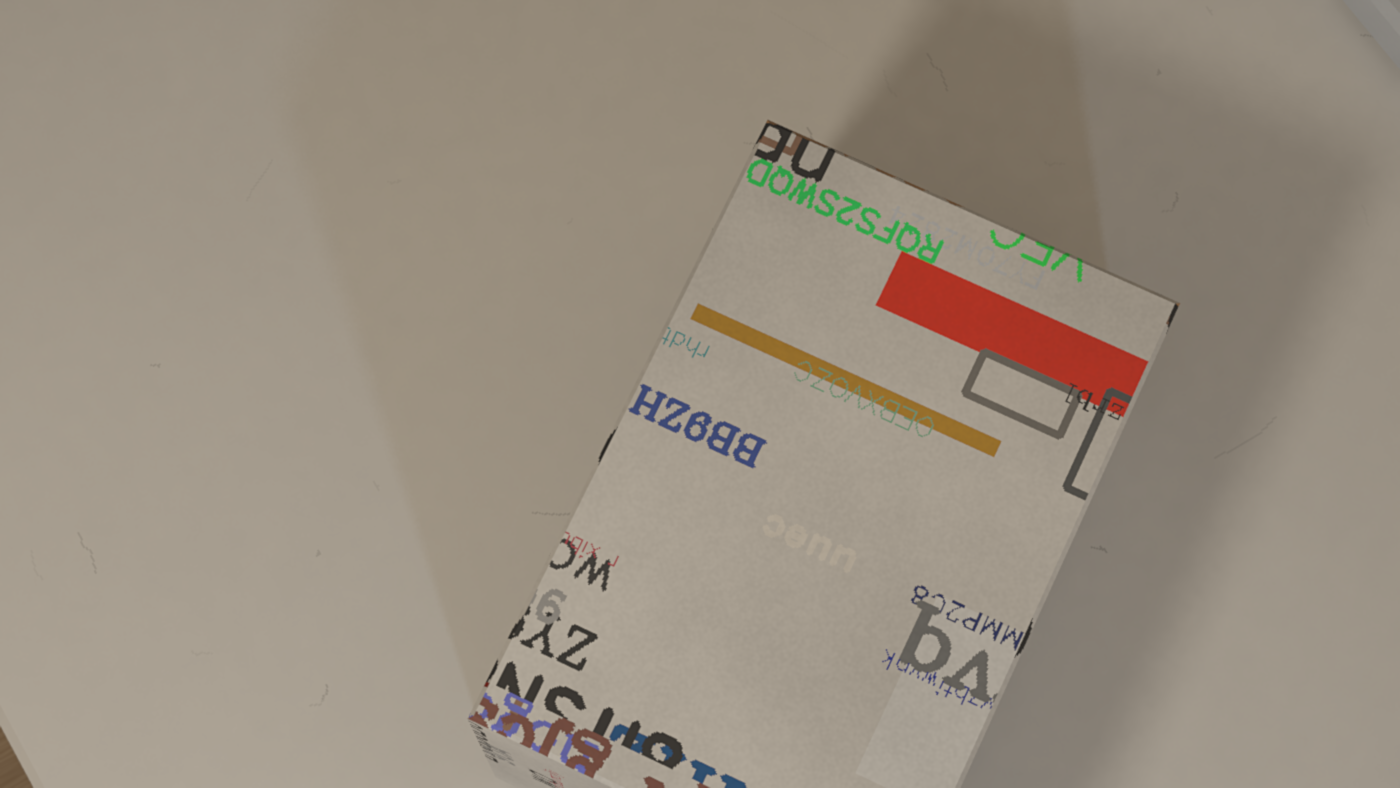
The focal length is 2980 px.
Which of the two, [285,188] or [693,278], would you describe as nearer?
[693,278]

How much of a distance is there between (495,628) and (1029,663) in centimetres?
9.9

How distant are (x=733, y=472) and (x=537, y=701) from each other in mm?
50

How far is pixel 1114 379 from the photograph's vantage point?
49.6 cm

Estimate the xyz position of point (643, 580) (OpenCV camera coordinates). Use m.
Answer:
(-0.009, 0.030, 0.488)

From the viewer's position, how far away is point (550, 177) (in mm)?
578

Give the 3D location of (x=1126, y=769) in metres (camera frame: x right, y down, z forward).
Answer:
(0.078, 0.069, 0.546)

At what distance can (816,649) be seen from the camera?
48.4 cm

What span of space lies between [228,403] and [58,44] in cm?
8.2

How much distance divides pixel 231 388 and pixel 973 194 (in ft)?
0.482

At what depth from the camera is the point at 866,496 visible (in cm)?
49.1

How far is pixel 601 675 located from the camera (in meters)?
0.483

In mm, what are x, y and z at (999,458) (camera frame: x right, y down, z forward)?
(49, 11, 493)

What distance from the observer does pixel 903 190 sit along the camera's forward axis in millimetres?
505

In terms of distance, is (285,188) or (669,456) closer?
(669,456)

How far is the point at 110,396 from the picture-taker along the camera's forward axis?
22.29 inches

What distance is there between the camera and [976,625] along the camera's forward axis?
48.5 centimetres

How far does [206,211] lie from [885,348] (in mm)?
151

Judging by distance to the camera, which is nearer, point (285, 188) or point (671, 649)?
point (671, 649)

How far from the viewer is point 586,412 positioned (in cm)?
56.5
